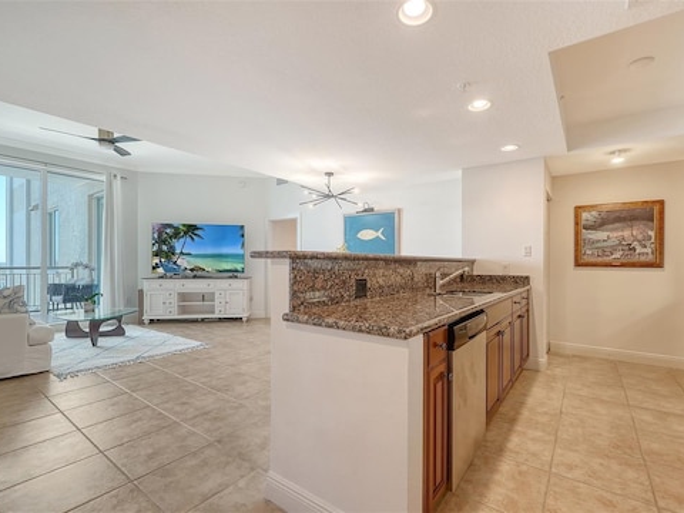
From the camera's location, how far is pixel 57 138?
5094mm

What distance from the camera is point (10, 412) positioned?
272 centimetres

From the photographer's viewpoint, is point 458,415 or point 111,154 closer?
point 458,415

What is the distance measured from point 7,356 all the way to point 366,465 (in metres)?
3.97

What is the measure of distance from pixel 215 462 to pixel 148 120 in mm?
2744

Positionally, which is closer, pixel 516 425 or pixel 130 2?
pixel 130 2

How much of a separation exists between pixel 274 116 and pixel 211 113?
1.67 feet

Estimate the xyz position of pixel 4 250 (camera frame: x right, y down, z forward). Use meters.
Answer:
(-5.04, -0.10, 5.41)

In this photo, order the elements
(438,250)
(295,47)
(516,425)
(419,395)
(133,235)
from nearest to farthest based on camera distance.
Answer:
(419,395) → (295,47) → (516,425) → (438,250) → (133,235)

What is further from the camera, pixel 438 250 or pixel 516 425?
pixel 438 250

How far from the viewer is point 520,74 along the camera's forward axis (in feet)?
6.39

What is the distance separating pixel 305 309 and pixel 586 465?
1.85 metres

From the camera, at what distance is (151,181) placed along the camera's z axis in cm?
672

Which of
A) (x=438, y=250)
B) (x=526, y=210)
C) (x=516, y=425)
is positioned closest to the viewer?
(x=516, y=425)

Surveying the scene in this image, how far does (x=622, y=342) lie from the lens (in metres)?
3.60

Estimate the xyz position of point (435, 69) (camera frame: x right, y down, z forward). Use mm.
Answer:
(578, -1137, 1946)

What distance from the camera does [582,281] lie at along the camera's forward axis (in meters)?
3.85

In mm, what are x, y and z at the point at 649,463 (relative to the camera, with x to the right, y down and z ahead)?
(1797, 1209, 1764)

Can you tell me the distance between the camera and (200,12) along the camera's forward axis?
165 cm

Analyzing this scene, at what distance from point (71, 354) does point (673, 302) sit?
7.04 m

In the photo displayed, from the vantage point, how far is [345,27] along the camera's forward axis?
5.42ft

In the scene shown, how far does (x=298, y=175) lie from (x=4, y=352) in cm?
363

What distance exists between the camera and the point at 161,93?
2.49 m
